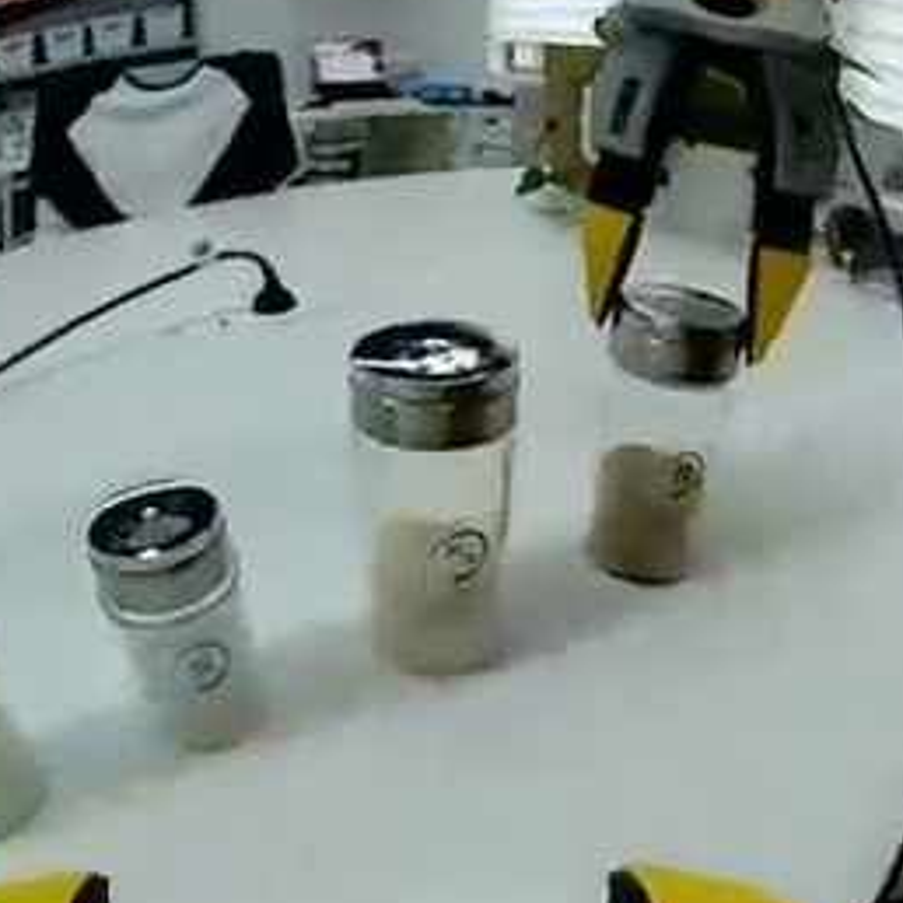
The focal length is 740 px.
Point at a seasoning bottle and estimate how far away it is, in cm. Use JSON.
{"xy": [432, 379], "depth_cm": 21.1}
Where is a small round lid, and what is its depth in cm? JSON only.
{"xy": [673, 334], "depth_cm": 24.9}
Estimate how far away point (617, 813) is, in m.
0.228
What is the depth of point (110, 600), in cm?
21.6
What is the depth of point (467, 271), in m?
0.699
